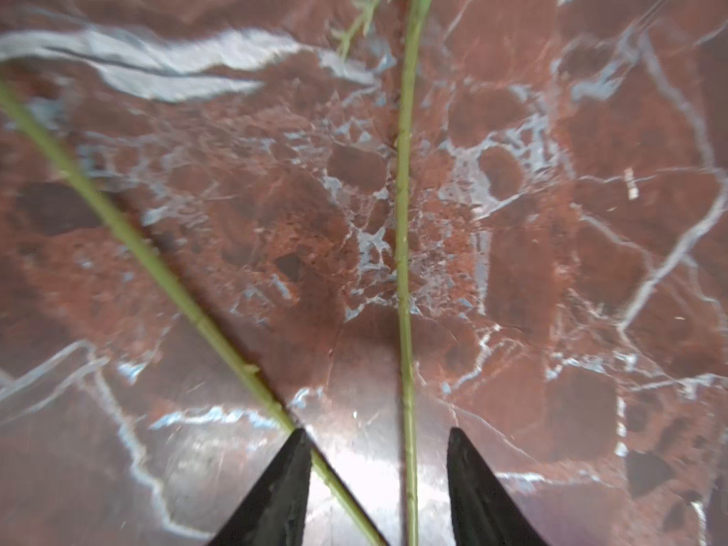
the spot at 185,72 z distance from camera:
3.8 in
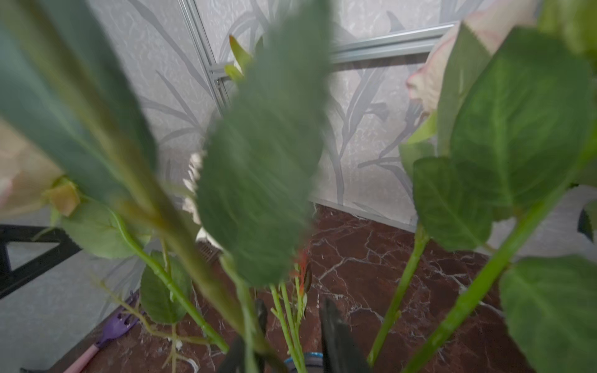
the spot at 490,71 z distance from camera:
3.3 in
